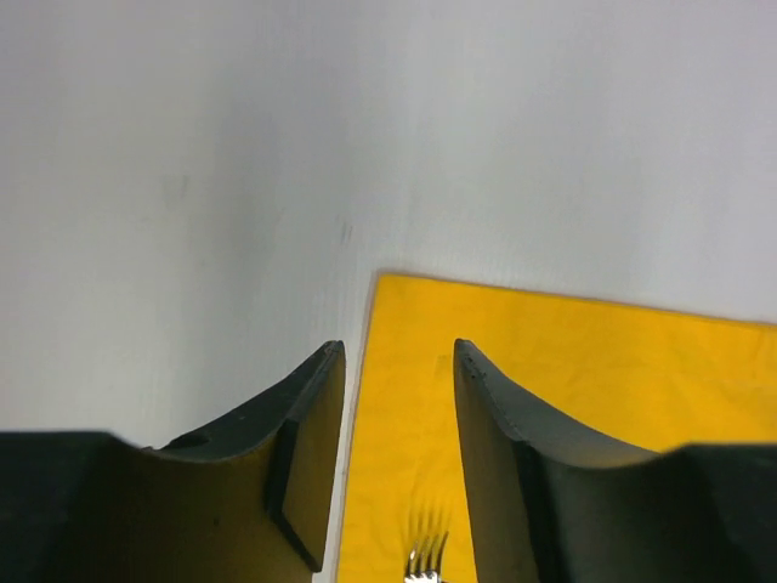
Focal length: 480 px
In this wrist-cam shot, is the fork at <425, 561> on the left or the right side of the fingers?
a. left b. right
b
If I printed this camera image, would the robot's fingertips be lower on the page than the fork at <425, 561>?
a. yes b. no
b
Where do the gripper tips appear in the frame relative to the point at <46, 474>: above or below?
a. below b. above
b
